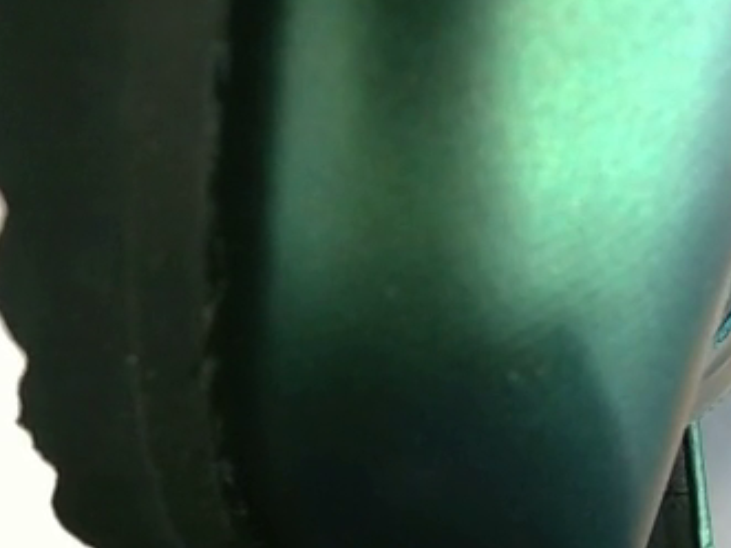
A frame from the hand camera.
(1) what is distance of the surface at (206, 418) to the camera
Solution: 6.5 cm.
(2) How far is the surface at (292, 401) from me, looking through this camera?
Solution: 6.3 cm.
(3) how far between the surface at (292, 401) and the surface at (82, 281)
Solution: 1.7 cm.
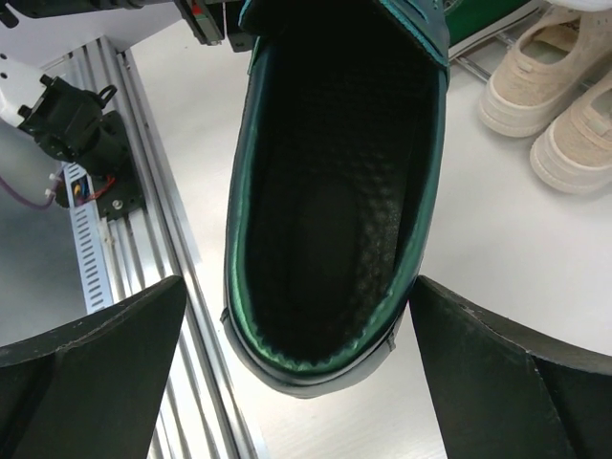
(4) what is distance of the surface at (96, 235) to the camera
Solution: 53.5 cm.
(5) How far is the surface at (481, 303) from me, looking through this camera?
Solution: 39.3 cm.
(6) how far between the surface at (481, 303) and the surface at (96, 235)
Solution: 51.2 cm.
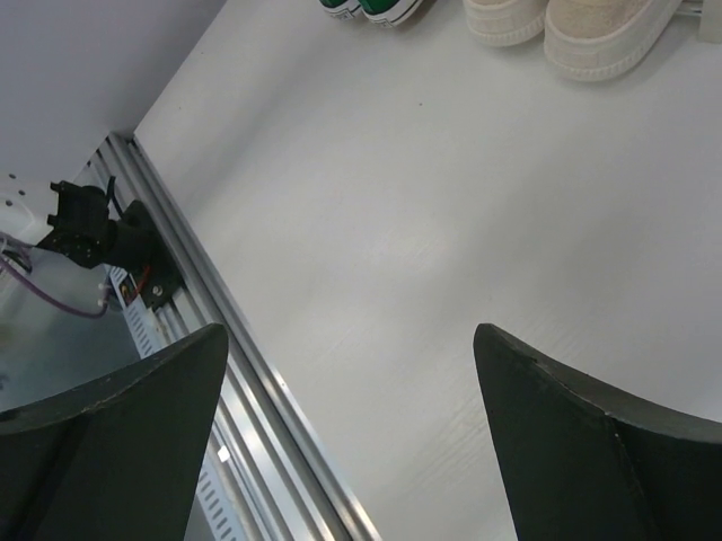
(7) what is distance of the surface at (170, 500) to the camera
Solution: 10.4 cm.
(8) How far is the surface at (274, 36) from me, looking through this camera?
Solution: 62.4 cm.
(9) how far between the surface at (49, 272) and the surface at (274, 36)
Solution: 58.0 cm.
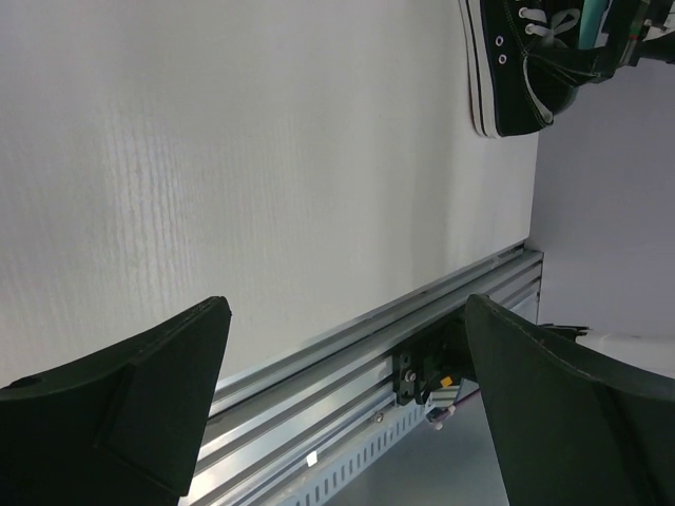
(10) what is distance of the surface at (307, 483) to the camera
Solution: 35.7 cm.
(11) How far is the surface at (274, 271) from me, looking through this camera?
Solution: 29.5 cm.
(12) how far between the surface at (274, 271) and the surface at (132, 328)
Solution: 10.0 cm.
